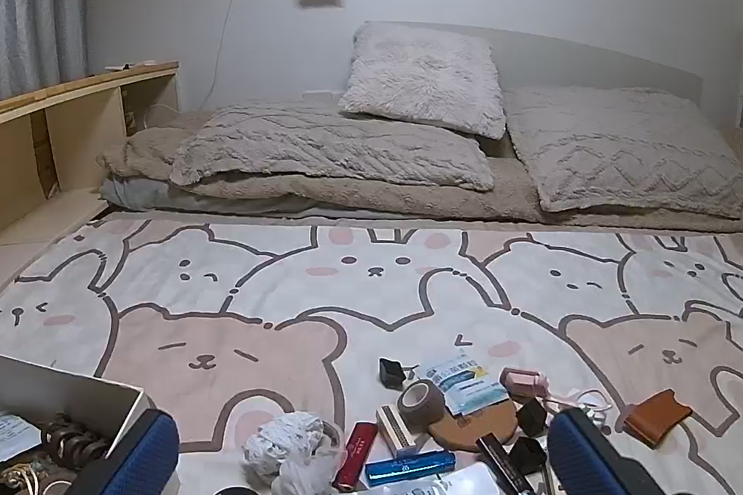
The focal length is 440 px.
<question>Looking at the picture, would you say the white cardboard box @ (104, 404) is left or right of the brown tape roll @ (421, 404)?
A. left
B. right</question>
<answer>A</answer>
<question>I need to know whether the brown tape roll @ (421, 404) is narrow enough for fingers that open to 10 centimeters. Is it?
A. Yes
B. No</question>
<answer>A</answer>
